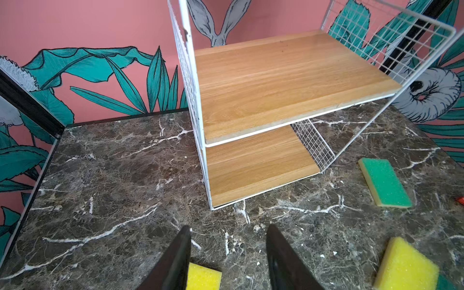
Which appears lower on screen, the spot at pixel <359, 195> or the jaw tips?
the jaw tips
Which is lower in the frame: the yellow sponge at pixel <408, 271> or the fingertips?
the yellow sponge at pixel <408, 271>
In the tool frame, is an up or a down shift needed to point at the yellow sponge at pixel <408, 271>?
down
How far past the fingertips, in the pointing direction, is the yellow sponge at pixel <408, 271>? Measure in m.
0.104 meters
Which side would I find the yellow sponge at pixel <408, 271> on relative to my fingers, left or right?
right
